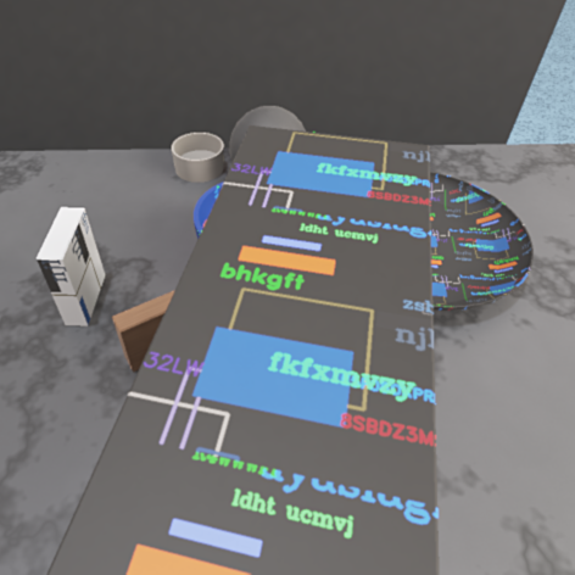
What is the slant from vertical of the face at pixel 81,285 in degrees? 0°
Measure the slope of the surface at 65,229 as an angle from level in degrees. 1°
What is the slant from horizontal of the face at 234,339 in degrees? 0°
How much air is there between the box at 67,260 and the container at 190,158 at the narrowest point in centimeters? 13cm
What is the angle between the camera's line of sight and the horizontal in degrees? 47°
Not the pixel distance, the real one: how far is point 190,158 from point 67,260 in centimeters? 20cm
